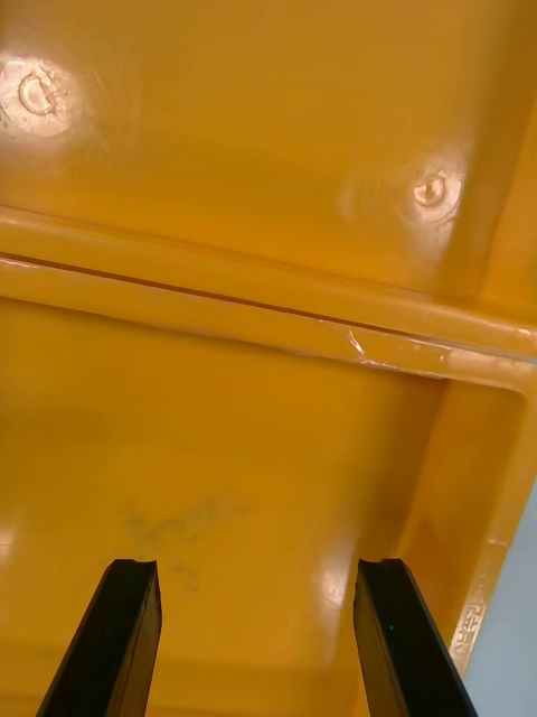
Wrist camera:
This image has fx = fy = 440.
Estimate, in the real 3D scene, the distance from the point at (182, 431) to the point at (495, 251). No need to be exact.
The point at (182, 431) and the point at (495, 251) sit about 8 inches from each other.

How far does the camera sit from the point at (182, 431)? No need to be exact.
In camera coordinates, the point at (182, 431) has a depth of 10 inches.

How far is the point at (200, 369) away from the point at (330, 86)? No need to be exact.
The 3D distance between the point at (200, 369) and the point at (330, 86) comes to 6 inches.

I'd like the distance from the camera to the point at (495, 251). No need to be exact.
The point at (495, 251) sits 10 inches from the camera.

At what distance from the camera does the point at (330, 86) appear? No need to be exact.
The point at (330, 86) has a depth from the camera of 9 inches.

